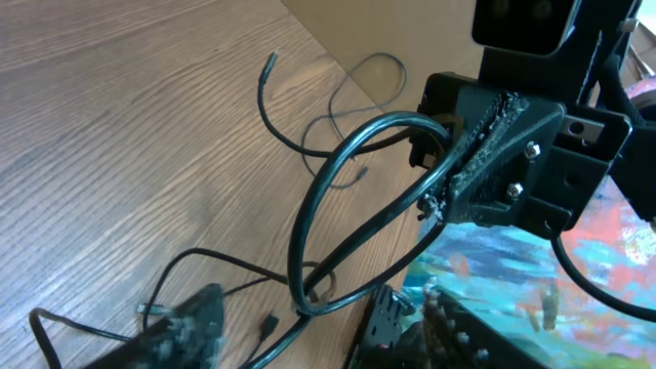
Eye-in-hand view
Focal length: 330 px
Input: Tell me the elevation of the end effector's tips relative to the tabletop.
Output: about 36.4 cm
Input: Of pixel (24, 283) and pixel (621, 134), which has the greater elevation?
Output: pixel (621, 134)
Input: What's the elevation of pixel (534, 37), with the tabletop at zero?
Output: about 42.0 cm
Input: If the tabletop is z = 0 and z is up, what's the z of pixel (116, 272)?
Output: about 0.0 cm
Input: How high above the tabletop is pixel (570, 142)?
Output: about 40.7 cm
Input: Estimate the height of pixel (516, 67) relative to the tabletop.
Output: about 40.3 cm
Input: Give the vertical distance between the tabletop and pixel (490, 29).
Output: about 40.7 cm
